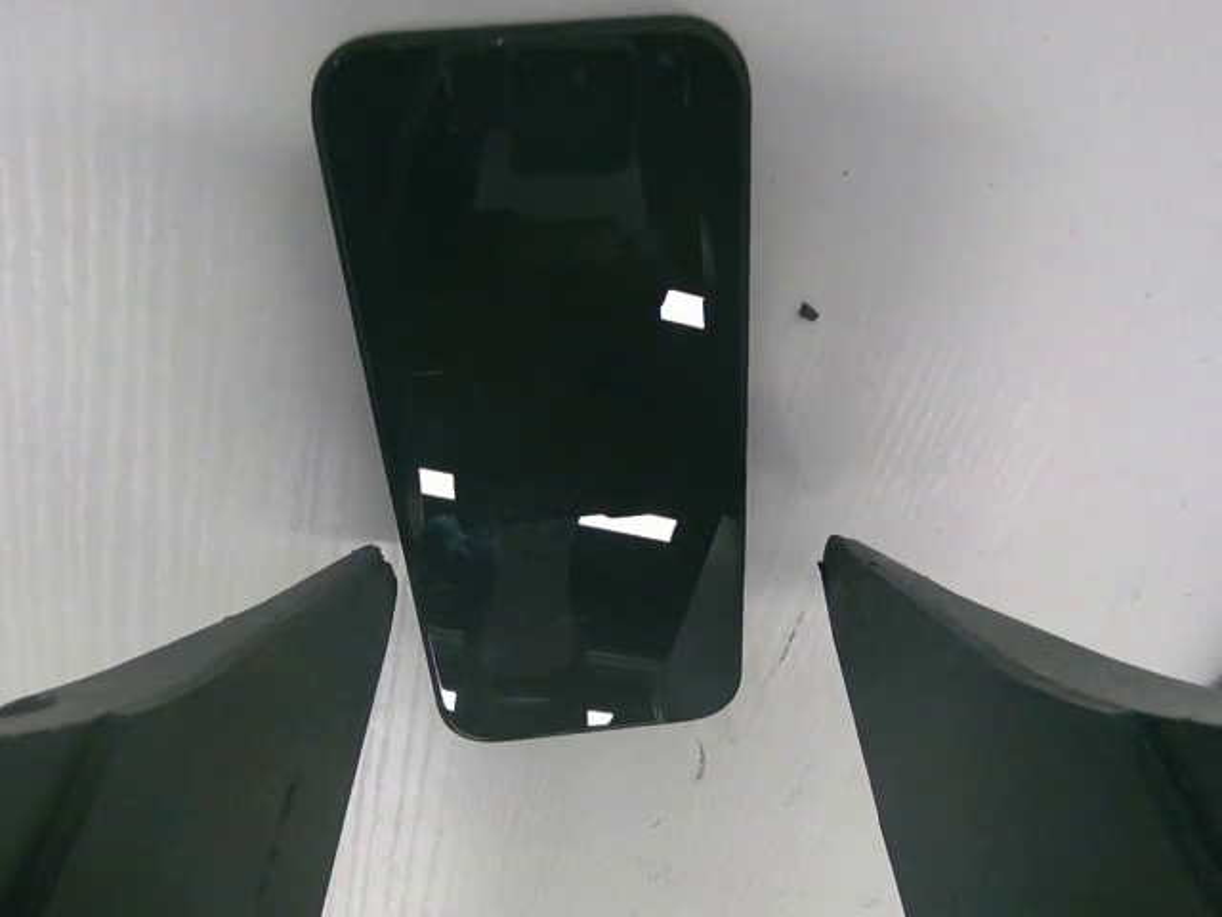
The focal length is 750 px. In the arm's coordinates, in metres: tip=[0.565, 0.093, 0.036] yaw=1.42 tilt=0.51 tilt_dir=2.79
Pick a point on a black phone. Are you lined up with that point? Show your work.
Black phone: pixel (537, 182)
Spot straight below the gripper: (601, 534)
Error right in the picture ≈ -0.011 m
Error up in the picture ≈ 0.070 m
Picture right, in the arm's axes = (cos(yaw), sin(yaw)) = (cos(1.42), sin(1.42)) = (0.150, 0.989)
Picture up, in the arm's axes = (-sin(yaw), cos(yaw)) = (-0.989, 0.150)
Move = error right * picture right + error up * picture up = -0.011 * (0.150, 0.989) + 0.070 * (-0.989, 0.150) = (-0.071, 0.000) m
Target = tip + move = (0.565, 0.093) + (-0.071, 0.000) = (0.494, 0.093) m
Length of the move = sqrt((-0.071)^2 + 0.000^2) = 0.071 m
Lined up (within 0.02 m)? 0.071 >= 0.02, so no
